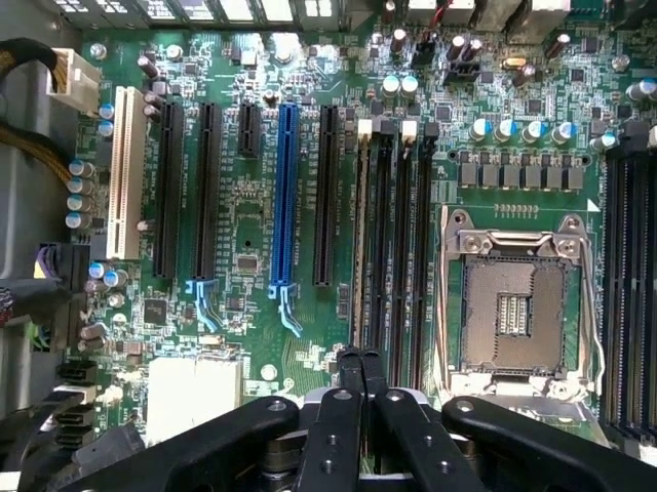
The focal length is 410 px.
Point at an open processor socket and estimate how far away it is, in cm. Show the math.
Pixel: (513, 309)
Opposite edges: (519, 394), (524, 232)
Size in the image = sqrt((524 - 519)^2 + (394 - 232)^2) = 162 px
Physical size: about 8.0 cm
Depth = focal length * physical size / size in the image = 410 * 8.0 / 162 = 20.2 cm
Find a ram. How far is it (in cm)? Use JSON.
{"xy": [359, 236], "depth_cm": 20.3}
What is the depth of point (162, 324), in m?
0.21
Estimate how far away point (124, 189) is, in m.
0.20
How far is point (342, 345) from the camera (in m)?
0.20
